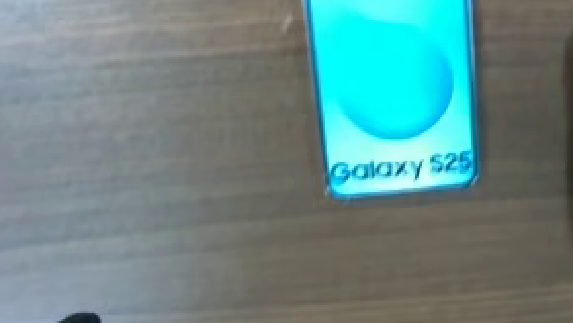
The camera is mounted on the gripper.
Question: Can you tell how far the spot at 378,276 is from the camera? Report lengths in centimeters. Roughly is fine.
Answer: 31

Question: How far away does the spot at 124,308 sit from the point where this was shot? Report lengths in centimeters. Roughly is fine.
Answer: 32

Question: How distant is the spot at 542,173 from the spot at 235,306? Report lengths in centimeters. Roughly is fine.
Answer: 16

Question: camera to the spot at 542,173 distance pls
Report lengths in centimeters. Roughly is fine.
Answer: 29

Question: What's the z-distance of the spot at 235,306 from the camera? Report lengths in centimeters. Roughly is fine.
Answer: 32

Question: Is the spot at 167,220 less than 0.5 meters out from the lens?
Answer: Yes.

